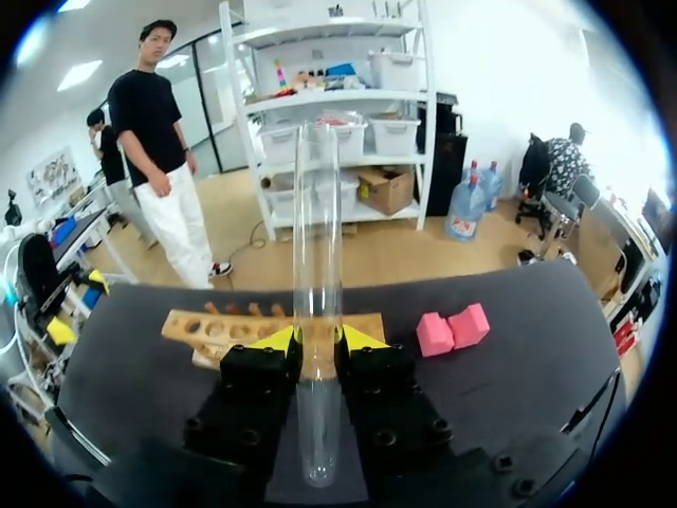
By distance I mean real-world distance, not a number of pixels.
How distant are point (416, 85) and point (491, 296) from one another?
123.2 cm

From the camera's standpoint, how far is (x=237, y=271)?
1.51 meters

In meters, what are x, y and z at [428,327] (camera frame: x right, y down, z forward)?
(0.120, 0.094, 0.229)

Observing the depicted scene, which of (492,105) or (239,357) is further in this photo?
(492,105)

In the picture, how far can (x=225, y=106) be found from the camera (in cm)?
250.9

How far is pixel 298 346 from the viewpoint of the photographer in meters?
0.10

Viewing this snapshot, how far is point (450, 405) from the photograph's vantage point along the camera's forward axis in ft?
0.58

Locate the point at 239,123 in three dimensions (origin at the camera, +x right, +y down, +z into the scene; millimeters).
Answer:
(-516, -744, 1125)

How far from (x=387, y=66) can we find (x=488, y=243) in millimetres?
1432

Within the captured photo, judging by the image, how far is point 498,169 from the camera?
1.63 meters

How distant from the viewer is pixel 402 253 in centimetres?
145.5

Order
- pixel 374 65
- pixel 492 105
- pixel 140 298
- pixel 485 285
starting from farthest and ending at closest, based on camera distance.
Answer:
pixel 492 105, pixel 374 65, pixel 140 298, pixel 485 285

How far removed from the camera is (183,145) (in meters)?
0.97

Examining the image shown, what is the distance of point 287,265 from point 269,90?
1.32 meters

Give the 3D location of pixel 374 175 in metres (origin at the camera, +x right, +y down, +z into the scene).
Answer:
(0.322, -0.471, 1.388)

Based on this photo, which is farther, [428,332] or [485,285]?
[485,285]

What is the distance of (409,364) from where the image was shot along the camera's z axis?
7.4 centimetres

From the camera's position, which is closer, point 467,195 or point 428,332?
point 428,332

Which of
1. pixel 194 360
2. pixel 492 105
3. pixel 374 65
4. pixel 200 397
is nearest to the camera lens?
pixel 200 397

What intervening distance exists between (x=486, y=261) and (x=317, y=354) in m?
1.63

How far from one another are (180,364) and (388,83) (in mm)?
1430

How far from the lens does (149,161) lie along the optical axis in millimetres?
723

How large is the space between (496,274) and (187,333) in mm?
466
